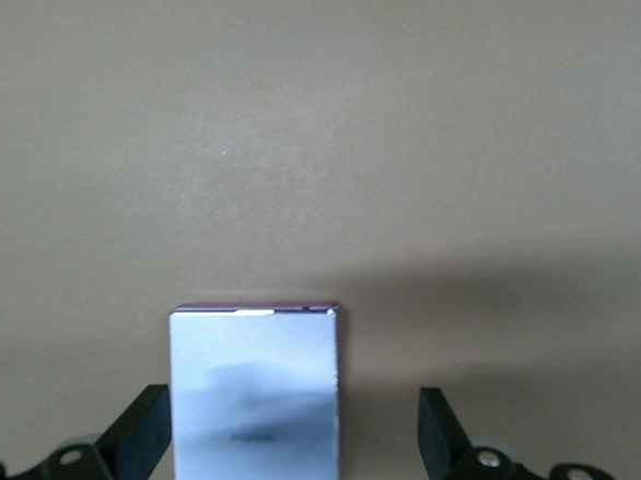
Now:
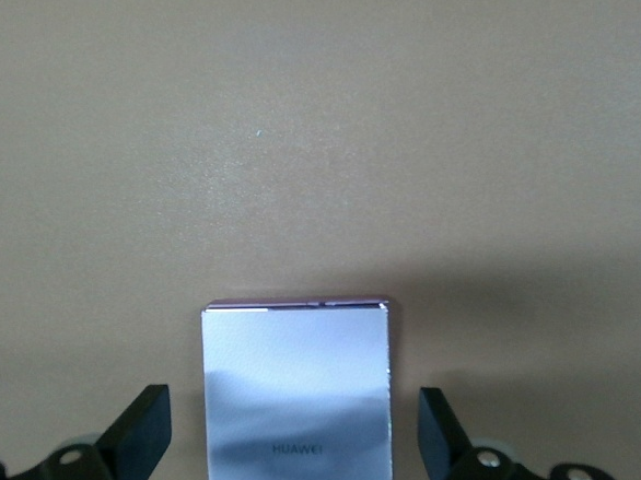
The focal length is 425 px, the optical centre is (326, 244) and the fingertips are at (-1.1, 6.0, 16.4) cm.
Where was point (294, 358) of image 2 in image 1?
[251, 357]
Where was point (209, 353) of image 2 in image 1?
[176, 352]
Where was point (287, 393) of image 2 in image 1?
[244, 387]
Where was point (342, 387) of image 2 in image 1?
[294, 383]
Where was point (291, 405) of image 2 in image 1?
[248, 398]
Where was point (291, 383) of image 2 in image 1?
[248, 379]
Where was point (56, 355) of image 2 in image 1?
[40, 352]
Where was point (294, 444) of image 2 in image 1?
[251, 433]
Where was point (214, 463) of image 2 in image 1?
[180, 450]
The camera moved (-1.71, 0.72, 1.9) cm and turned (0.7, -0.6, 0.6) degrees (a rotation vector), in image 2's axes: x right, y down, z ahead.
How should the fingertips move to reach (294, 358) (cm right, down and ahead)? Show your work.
In image 1: (251, 357)
Lens distortion: small
Corrected for the turn = (251, 357) rotated by (-0.7, 0.6, -0.6) degrees = (257, 363)
Disparity in x = 257 - 294 = -37 px
Pixels from centre = 257 - 326 = -69 px
Depth = (focal length * move right - pixels from centre * move ahead) / disparity = (425 * (-1.71) - (-69) * 1.9) / (-37) = (-726.75 - (-131.1)) / (-37) = -595.65 / (-37) = 16.1 cm
Right of the camera = (x - centre x) * depth / focal length = (294 - 326) * 16.1 / 425 = -1.2 cm
Down from the camera = (y - centre y) * depth / focal length = (358 - 244) * 16.1 / 425 = 4.3 cm
Offset = (right, down, depth) - fingertips = (-1.2, 4.3, 16.1) - (-1.1, 6.0, 16.4) = (-0.1, -1.7, -0.3) cm
Is that point where the fingertips would close? maybe
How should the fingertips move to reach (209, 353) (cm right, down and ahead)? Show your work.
In image 1: (176, 352)
Lens distortion: small
Corrected for the turn = (176, 352) rotated by (-0.7, 0.6, -0.6) degrees = (182, 359)
Disparity in x = 182 - 209 = -27 px
Pixels from centre = 182 - 326 = -144 px
Depth = (focal length * move right - pixels from centre * move ahead) / disparity = (425 * (-1.71) - (-144) * 1.9) / (-27) = (-726.75 - (-273.6)) / (-27) = -453.15 / (-27) = 16.8 cm
Right of the camera = (x - centre x) * depth / focal length = (209 - 326) * 16.8 / 425 = -4.6 cm
Down from the camera = (y - centre y) * depth / focal length = (353 - 244) * 16.8 / 425 = 4.3 cm
Offset = (right, down, depth) - fingertips = (-4.6, 4.3, 16.8) - (-1.1, 6.0, 16.4) = (-3.5, -1.7, 0.4) cm
Is that point where the fingertips would close? maybe
